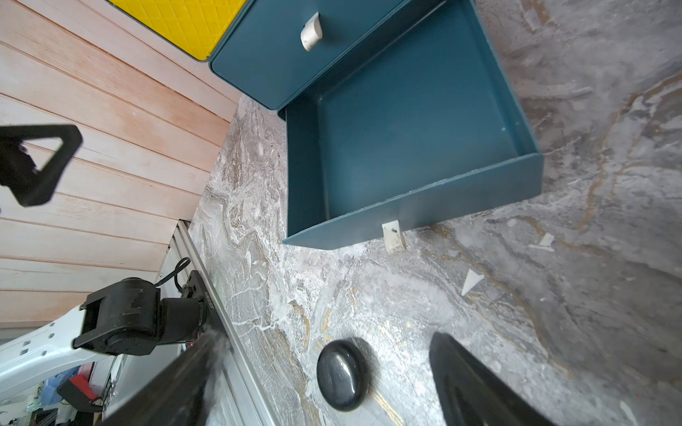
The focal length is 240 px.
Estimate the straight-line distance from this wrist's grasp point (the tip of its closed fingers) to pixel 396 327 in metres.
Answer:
0.126

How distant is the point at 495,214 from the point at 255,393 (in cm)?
32.1

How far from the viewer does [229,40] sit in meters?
0.188

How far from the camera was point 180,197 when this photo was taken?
0.601 m

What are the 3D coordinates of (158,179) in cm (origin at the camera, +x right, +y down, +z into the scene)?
(-39.7, -6.7, 56.1)

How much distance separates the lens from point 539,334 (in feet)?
0.467

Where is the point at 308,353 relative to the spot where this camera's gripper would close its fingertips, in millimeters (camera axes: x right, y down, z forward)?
(-21, 92, 160)

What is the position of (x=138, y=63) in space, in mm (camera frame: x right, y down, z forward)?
(-384, -279, 484)

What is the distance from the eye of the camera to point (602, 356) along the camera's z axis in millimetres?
125

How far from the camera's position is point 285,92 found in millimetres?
237

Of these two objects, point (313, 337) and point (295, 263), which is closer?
point (313, 337)

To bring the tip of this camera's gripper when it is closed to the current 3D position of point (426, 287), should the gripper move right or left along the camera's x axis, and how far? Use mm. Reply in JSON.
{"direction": "right", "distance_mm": 79}

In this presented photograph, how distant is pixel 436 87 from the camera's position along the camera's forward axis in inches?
8.65

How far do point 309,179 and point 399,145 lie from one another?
0.100 m

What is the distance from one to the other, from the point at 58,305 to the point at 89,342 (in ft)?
1.201

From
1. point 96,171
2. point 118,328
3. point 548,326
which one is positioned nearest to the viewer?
point 548,326

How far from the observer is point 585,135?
0.149m

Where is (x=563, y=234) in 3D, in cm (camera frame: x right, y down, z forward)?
(14.5, 1.4, 14.6)

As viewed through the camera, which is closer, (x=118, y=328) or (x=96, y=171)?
(x=118, y=328)

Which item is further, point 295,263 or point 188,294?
point 188,294

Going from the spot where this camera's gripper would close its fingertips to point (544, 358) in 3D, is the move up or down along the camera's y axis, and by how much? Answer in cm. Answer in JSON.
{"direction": "down", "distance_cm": 3.0}

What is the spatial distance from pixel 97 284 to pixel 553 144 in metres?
0.806

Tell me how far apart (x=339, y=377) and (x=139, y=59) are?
2.097 feet

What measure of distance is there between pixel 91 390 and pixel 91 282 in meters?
0.356

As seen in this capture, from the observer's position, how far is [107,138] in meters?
0.486

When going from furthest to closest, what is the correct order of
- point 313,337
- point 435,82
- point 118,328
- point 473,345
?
1. point 118,328
2. point 313,337
3. point 435,82
4. point 473,345

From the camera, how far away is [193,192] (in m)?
0.617
